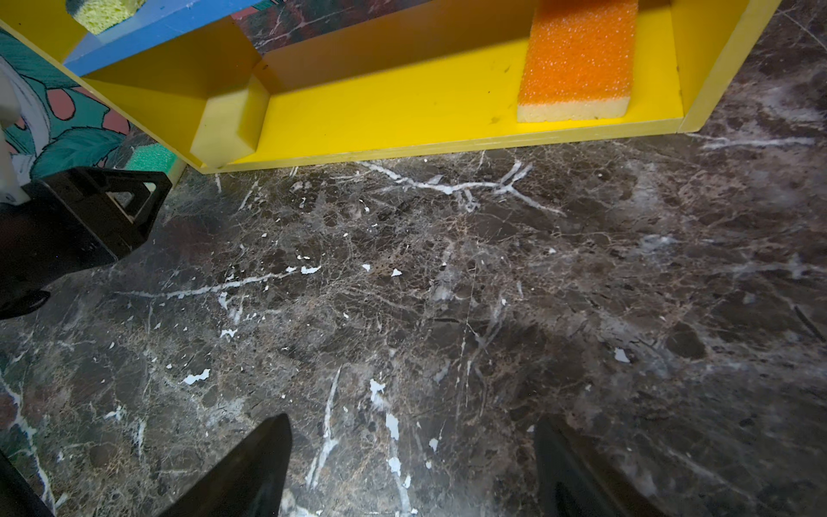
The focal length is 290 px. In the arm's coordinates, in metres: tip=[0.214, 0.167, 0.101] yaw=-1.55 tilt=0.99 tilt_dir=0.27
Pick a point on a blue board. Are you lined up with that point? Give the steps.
Blue board: at (162, 20)
Going straight down, the gripper lands at: (463, 430)
Gap right in the image ≈ -0.156 m
Gap up in the image ≈ 0.238 m
Image right, in the arm's axes = (cos(yaw), sin(yaw)) = (cos(-1.55), sin(-1.55)) = (0.021, -1.000)
Image up, in the arm's axes = (-sin(yaw), cos(yaw)) = (1.000, 0.021)
Move = gap right × image right + gap up × image up = -0.156 × (0.021, -1.000) + 0.238 × (1.000, 0.021) = (0.235, 0.161) m
Target = tip + move = (0.214, 0.167) + (0.235, 0.161) = (0.449, 0.328) m
Distance to move = √(0.235² + 0.161²) = 0.285 m
Lined up (within 0.02 m)? 0.285 ≥ 0.02, so no
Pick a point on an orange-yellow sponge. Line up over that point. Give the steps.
Orange-yellow sponge: at (575, 85)
Going straight down, the gripper lands at: (463, 430)
Gap right in the image ≈ 0.104 m
Gap up in the image ≈ 0.194 m
Image right, in the arm's axes = (cos(yaw), sin(yaw)) = (cos(-1.55), sin(-1.55)) = (0.021, -1.000)
Image up, in the arm's axes = (-sin(yaw), cos(yaw)) = (1.000, 0.021)
Move = gap right × image right + gap up × image up = 0.104 × (0.021, -1.000) + 0.194 × (1.000, 0.021) = (0.196, -0.100) m
Target = tip + move = (0.214, 0.167) + (0.196, -0.100) = (0.410, 0.067) m
Distance to move = √(0.196² + (-0.100)²) = 0.220 m
Lined up to begin with (within 0.02 m)? 0.220 ≥ 0.02, so no
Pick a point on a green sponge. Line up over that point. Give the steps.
Green sponge: at (99, 22)
Going straight down, the gripper lands at: (463, 430)
Gap right in the image ≈ -0.239 m
Gap up in the image ≈ 0.280 m
Image right, in the arm's axes = (cos(yaw), sin(yaw)) = (cos(-1.55), sin(-1.55)) = (0.021, -1.000)
Image up, in the arm's axes = (-sin(yaw), cos(yaw)) = (1.000, 0.021)
Move = gap right × image right + gap up × image up = -0.239 × (0.021, -1.000) + 0.280 × (1.000, 0.021) = (0.275, 0.245) m
Target = tip + move = (0.214, 0.167) + (0.275, 0.245) = (0.489, 0.412) m
Distance to move = √(0.275² + 0.245²) = 0.368 m
Lined up to begin with (within 0.02 m)? 0.368 ≥ 0.02, so no
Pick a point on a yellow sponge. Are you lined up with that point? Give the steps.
Yellow sponge: at (228, 133)
Going straight down, the gripper lands at: (463, 430)
Gap right in the image ≈ -0.235 m
Gap up in the image ≈ 0.286 m
Image right, in the arm's axes = (cos(yaw), sin(yaw)) = (cos(-1.55), sin(-1.55)) = (0.021, -1.000)
Image up, in the arm's axes = (-sin(yaw), cos(yaw)) = (1.000, 0.021)
Move = gap right × image right + gap up × image up = -0.235 × (0.021, -1.000) + 0.286 × (1.000, 0.021) = (0.281, 0.241) m
Target = tip + move = (0.214, 0.167) + (0.281, 0.241) = (0.495, 0.408) m
Distance to move = √(0.281² + 0.241²) = 0.370 m
Lined up (within 0.02 m)? 0.370 ≥ 0.02, so no
